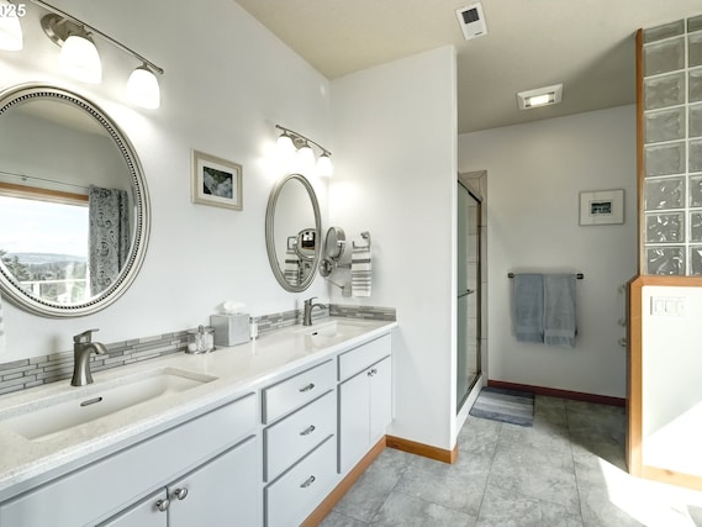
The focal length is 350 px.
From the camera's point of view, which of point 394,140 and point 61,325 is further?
point 394,140

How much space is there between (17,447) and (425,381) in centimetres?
194

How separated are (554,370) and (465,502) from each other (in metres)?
1.96

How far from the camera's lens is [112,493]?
0.87m

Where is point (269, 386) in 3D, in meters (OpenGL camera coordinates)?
(-0.30, -0.46, -1.33)

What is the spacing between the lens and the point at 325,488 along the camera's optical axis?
1.67m

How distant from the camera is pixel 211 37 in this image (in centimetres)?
174

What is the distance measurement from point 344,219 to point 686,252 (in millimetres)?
2024

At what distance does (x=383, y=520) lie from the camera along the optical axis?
5.63ft

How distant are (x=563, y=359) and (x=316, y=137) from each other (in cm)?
295

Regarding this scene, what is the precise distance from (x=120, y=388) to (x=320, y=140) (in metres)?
1.90

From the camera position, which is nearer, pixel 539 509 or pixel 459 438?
pixel 539 509

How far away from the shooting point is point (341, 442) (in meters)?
1.77

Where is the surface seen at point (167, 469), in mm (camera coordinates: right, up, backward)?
(-500, -562, -984)

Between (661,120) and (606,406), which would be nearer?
(661,120)

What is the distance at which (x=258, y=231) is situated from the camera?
79.0 inches

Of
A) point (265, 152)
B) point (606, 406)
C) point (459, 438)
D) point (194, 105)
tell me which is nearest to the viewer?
point (194, 105)

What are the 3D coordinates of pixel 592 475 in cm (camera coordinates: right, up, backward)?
(143, -125, -202)

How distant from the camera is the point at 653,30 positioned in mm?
1961

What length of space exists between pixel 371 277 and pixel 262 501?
145 cm

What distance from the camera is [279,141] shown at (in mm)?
2058

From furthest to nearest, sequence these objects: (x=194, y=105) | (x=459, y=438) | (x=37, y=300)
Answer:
(x=459, y=438) > (x=194, y=105) > (x=37, y=300)

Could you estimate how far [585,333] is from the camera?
10.3 ft
